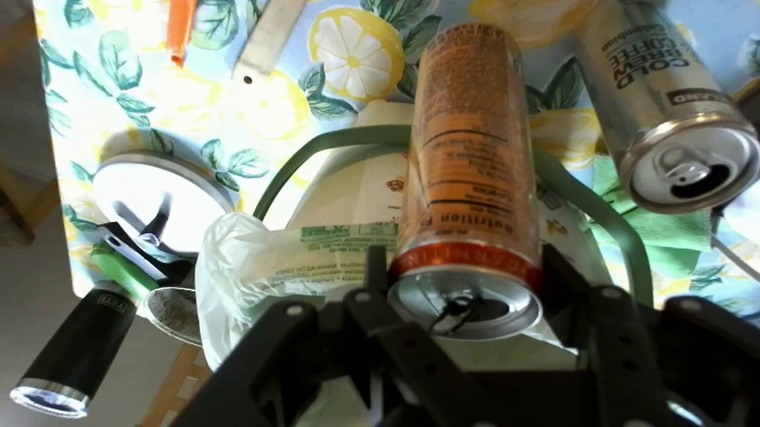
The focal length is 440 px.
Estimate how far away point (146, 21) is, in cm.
34.7
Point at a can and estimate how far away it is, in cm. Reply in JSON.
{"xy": [679, 134], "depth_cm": 19.0}
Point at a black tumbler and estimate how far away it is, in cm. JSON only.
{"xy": [64, 375], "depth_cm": 55.2}
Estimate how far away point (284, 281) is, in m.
0.22
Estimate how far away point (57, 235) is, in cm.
135.5
